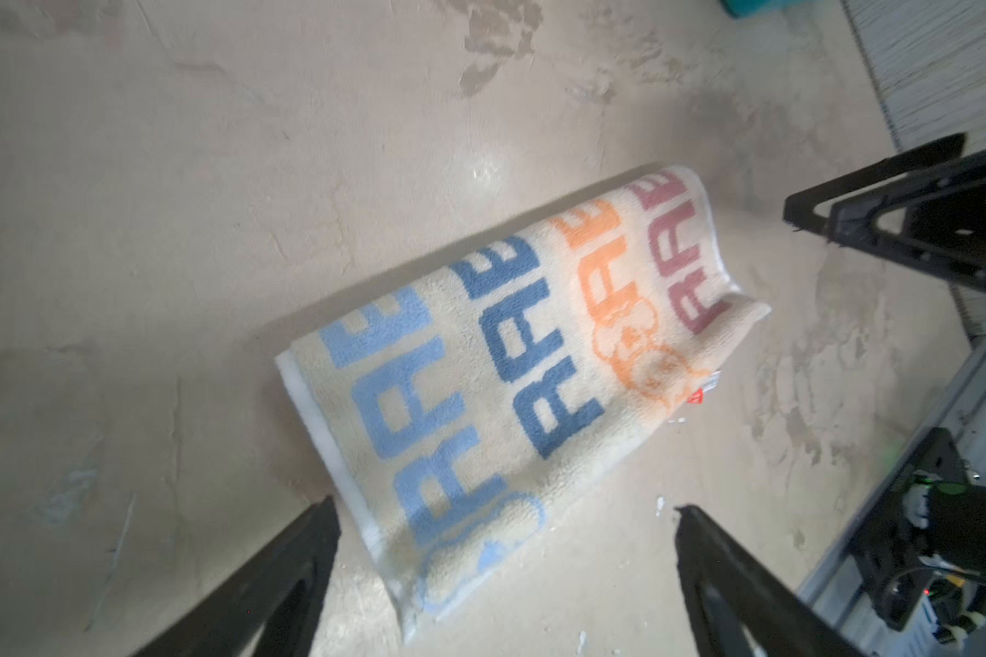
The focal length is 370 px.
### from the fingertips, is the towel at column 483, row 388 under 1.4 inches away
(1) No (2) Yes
1

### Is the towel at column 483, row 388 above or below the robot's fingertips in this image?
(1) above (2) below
1

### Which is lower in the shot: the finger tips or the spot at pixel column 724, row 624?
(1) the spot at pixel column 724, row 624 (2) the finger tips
1

